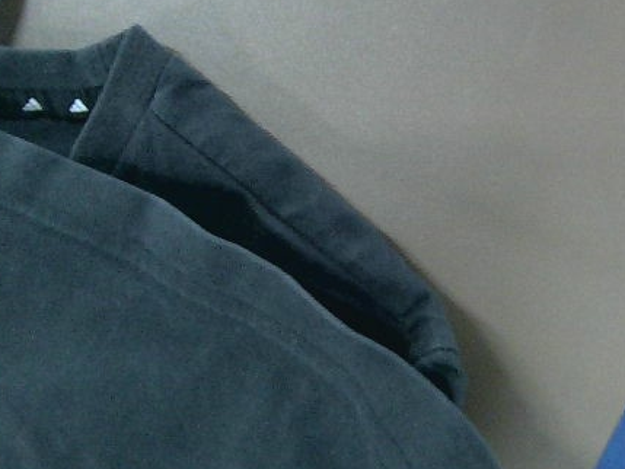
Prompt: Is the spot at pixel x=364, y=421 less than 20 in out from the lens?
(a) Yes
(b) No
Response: a

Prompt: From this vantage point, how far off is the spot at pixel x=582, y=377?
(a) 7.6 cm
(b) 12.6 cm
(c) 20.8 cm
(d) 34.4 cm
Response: c

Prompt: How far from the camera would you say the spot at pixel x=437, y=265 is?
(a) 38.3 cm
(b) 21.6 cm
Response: b

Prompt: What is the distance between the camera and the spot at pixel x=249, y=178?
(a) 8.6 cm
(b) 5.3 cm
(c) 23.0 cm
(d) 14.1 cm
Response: c

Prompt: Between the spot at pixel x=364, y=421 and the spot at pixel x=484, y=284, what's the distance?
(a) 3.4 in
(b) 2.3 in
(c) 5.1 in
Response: b

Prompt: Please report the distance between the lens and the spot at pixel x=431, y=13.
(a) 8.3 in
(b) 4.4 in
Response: a

